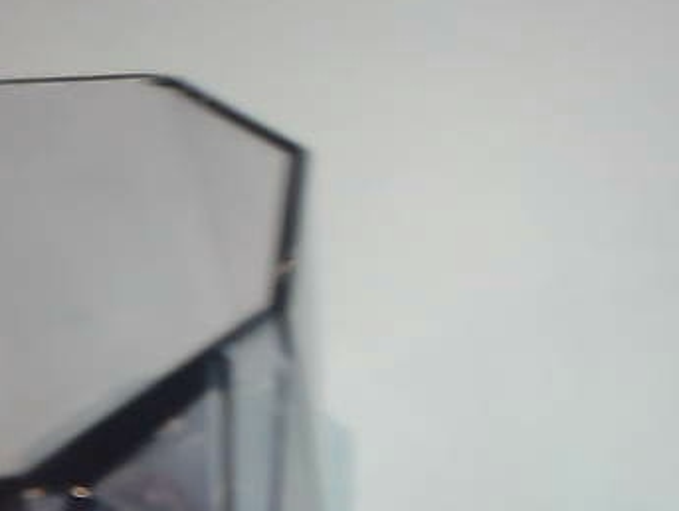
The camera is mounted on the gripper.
Q1. How far is the point at (460, 10) from me, looking through this camera?
A1. The depth is 368 mm.

Q2. How far is the point at (234, 64) from me, looking through this camera?
A2. The depth is 350 mm.

Q3. How far is the point at (404, 256) from me, looking through this camera?
A3. The depth is 258 mm.

Q4. How far is the point at (228, 504) from me, looking through this camera?
A4. The depth is 197 mm.

Q5. How far is the point at (388, 450) from me, looking through this camera?
A5. The depth is 206 mm.

Q6. How far is the point at (212, 470) from me, looking through this camera?
A6. The depth is 204 mm.

